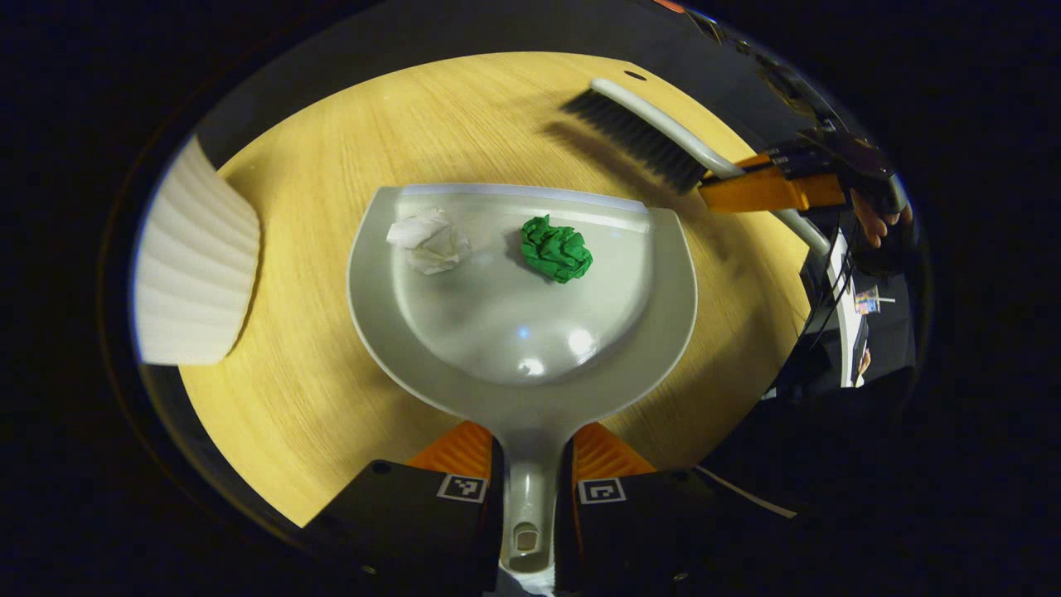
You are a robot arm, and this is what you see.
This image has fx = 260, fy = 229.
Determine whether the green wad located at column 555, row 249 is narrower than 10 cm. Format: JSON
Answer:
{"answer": true}
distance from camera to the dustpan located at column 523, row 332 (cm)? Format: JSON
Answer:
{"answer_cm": 15.8}
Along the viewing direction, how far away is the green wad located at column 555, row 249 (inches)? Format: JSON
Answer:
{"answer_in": 5.9}
